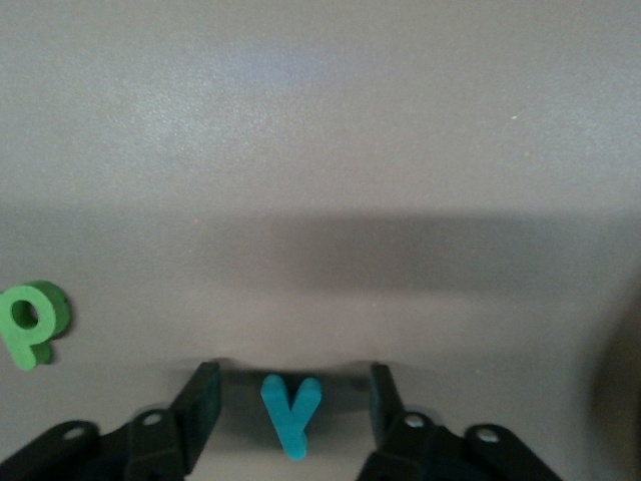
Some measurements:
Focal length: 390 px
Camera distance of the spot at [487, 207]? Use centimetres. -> 14.5 cm
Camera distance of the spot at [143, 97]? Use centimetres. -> 14.1 cm
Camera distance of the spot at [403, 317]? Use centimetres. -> 15.2 cm
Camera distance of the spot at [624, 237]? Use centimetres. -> 14.5 cm
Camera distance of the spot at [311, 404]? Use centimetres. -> 15.1 cm
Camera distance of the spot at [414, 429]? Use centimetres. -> 10.9 cm
